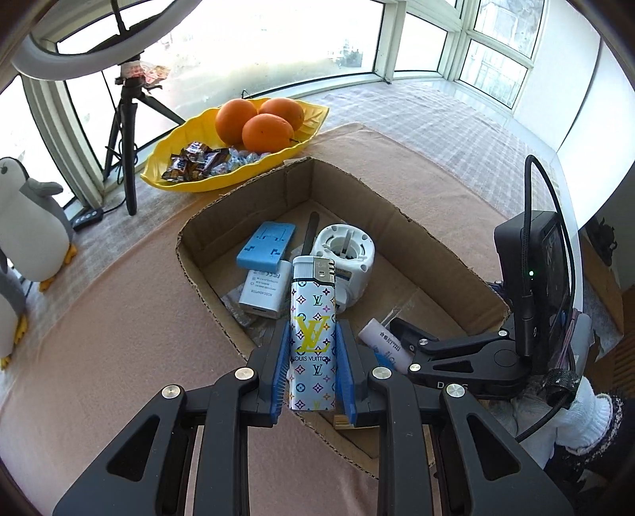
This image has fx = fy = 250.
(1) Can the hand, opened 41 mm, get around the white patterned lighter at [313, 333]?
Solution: Yes
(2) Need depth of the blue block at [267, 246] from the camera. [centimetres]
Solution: Maybe 21.6 cm.
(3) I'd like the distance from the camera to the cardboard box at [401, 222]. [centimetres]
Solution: 21.1 cm.
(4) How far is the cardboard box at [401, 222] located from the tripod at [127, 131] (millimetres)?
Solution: It's about 350 mm.
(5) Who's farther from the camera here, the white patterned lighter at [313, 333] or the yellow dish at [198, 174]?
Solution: Probably the yellow dish.
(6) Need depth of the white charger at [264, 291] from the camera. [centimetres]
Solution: It's about 19.2 cm away.
